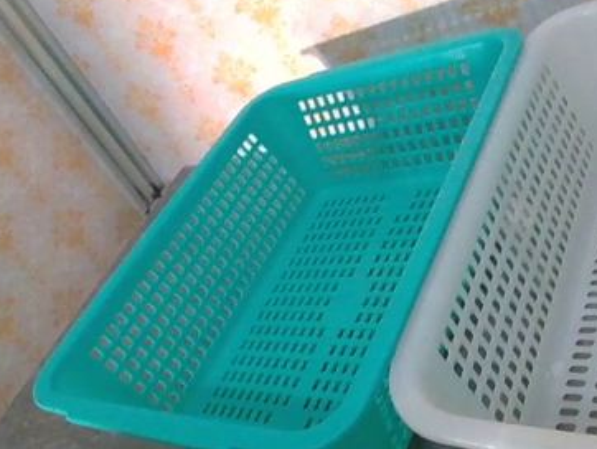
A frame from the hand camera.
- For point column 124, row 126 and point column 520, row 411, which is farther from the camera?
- point column 124, row 126
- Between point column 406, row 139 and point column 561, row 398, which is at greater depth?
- point column 406, row 139
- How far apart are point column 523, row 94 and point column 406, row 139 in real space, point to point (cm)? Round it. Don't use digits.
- fifteen centimetres
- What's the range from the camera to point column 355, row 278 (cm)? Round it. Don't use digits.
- fifty-one centimetres
